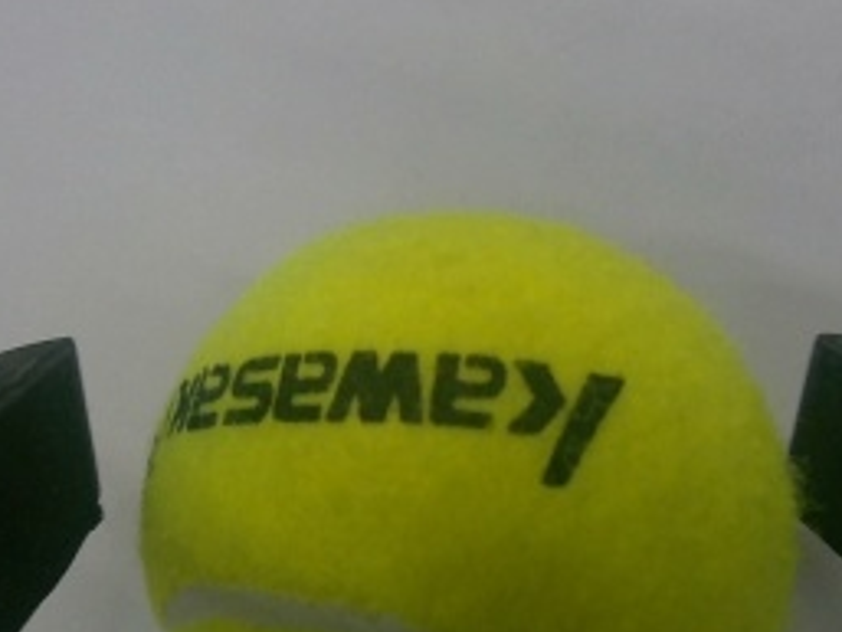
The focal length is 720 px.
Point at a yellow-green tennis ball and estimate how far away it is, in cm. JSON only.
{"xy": [470, 499], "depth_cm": 5.0}
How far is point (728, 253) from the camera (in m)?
0.12
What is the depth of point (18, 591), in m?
0.07
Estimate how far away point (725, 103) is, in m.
0.13
